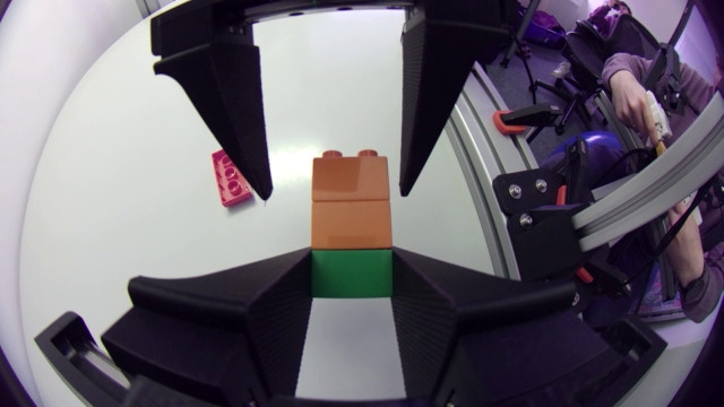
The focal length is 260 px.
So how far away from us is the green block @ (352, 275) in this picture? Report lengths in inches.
3.8
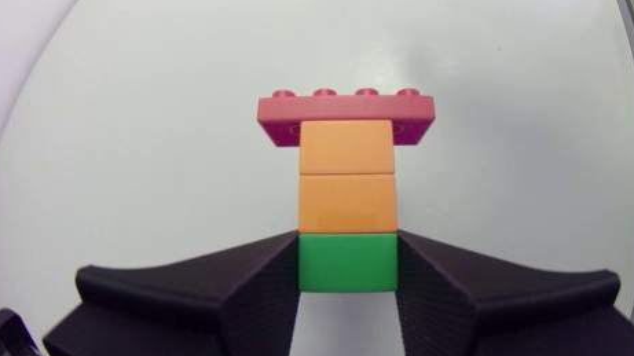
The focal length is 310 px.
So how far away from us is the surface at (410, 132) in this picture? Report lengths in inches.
4.5
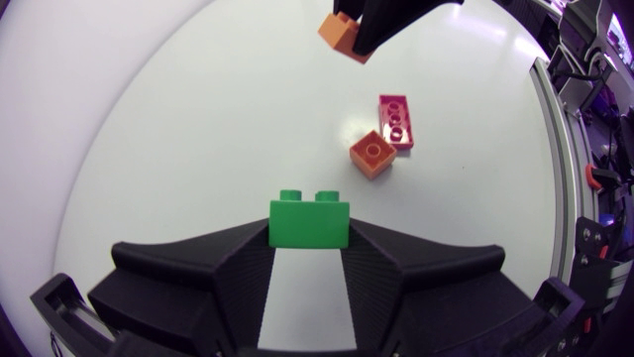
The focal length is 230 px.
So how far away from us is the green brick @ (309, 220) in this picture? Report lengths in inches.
3.8
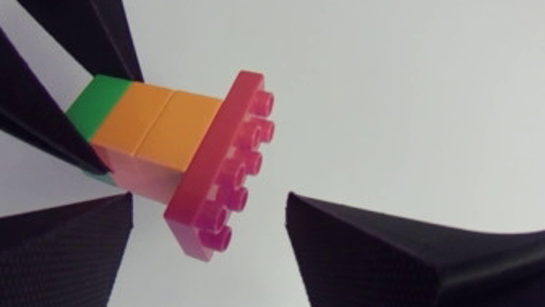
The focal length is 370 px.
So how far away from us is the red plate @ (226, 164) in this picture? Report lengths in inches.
4.4
